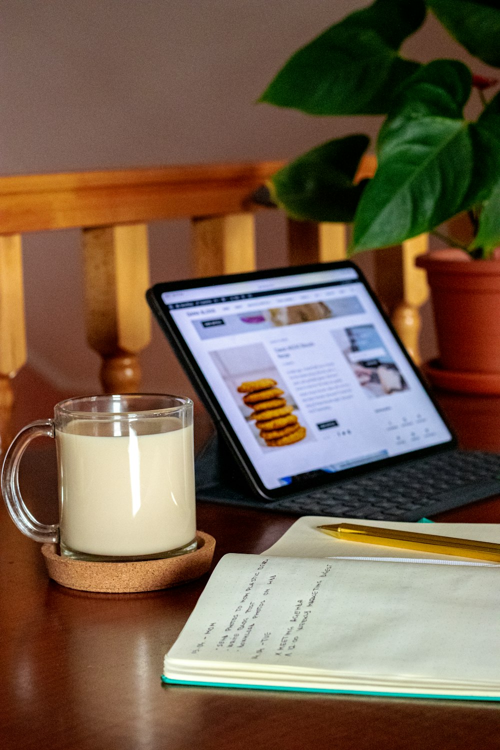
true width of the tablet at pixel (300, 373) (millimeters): 241
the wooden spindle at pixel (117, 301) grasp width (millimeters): 62
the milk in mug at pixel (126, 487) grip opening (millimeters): 78
